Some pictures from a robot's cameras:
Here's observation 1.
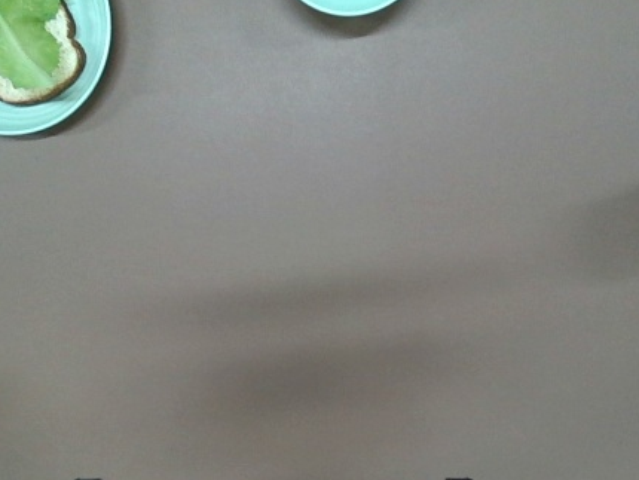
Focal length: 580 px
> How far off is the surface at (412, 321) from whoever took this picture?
approx. 22.3 in
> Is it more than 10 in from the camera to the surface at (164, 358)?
yes
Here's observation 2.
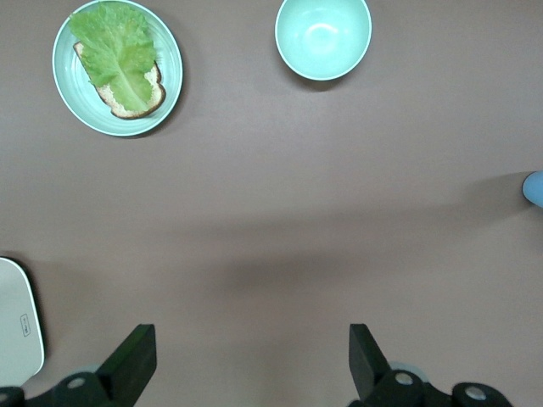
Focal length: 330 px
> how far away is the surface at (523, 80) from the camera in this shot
approx. 20.2 in
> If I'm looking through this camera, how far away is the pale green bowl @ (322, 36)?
approx. 19.6 in
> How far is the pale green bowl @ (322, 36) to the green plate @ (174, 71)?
approx. 9.3 in
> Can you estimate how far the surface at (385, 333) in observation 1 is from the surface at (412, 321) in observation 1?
approx. 1.1 in
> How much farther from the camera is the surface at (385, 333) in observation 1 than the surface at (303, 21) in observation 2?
3.1 in
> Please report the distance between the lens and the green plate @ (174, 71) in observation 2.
approx. 20.0 in
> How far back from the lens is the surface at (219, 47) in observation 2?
approx. 20.1 in
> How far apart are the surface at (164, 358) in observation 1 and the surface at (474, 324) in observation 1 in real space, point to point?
approx. 12.3 in
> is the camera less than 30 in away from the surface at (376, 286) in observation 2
yes
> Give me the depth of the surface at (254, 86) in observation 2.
approx. 20.4 in
